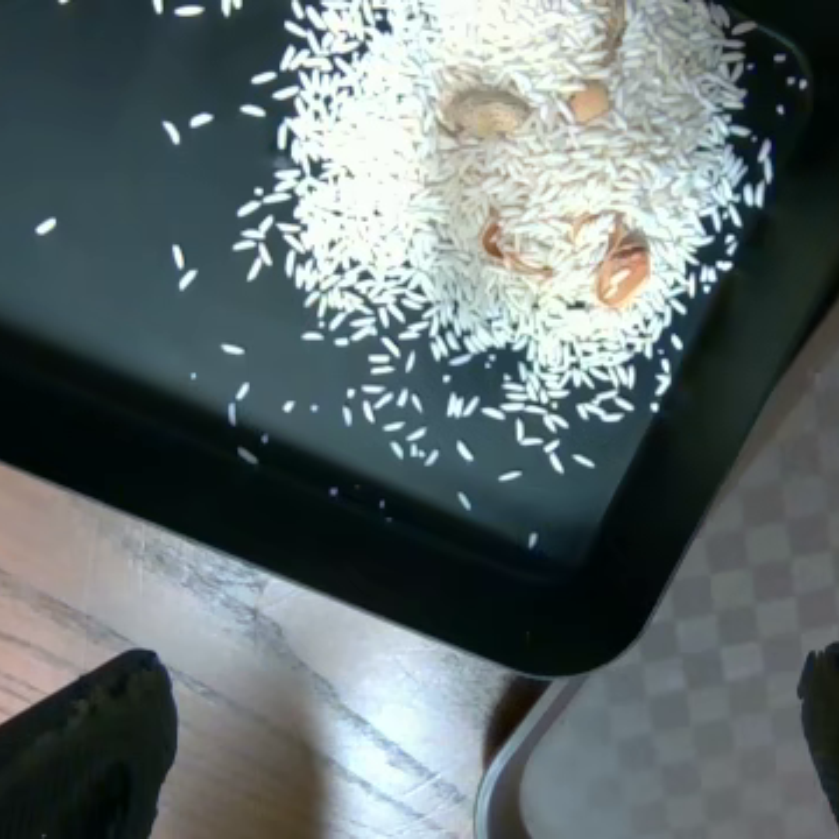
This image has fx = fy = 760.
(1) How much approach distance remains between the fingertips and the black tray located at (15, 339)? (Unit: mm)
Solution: 126 millimeters.
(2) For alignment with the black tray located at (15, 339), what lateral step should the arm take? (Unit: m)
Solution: Left 0.129 meters.
